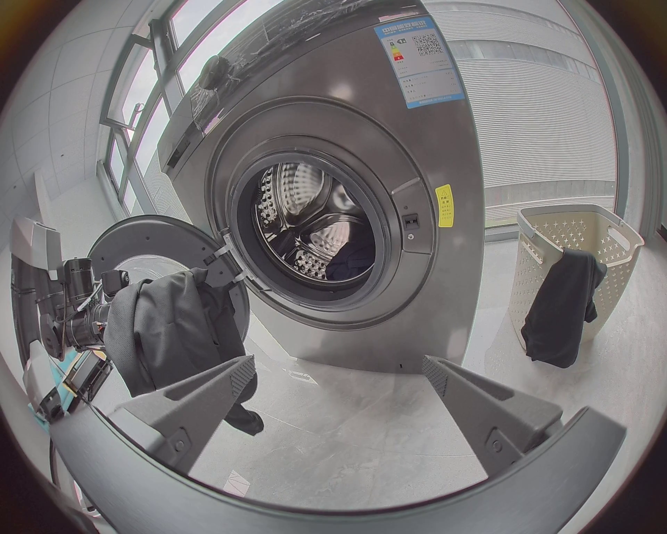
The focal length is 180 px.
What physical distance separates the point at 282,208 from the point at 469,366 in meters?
0.798

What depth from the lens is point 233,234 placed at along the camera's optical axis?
1.214 feet

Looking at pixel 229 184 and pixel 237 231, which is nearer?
pixel 229 184

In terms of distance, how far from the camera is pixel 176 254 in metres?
0.310

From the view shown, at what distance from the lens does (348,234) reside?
0.598 m

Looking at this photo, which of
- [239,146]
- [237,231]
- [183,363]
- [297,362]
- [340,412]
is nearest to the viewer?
[183,363]

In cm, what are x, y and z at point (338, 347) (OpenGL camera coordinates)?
(1.2, -22.5, -47.9)

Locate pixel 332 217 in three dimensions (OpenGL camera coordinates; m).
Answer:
(-0.005, 0.161, -0.578)

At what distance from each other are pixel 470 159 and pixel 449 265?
0.146 metres

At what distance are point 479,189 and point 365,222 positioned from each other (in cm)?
38.7

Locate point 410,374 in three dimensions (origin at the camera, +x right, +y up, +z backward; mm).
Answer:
(222, -309, -452)

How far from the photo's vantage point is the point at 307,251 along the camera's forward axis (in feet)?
2.250

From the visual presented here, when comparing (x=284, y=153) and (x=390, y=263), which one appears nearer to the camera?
(x=284, y=153)

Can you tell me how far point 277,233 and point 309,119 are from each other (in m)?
0.487

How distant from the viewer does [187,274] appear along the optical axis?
184 mm

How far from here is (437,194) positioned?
191mm

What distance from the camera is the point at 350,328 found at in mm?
405

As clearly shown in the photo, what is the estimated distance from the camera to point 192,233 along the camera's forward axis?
1.067ft

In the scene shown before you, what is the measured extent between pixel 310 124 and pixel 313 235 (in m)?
0.465

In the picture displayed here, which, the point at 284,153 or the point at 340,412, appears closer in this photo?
the point at 284,153

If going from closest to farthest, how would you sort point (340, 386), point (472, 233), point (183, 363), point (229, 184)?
1. point (183, 363)
2. point (472, 233)
3. point (229, 184)
4. point (340, 386)

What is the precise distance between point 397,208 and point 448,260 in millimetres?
106

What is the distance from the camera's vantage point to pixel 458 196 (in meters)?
0.182
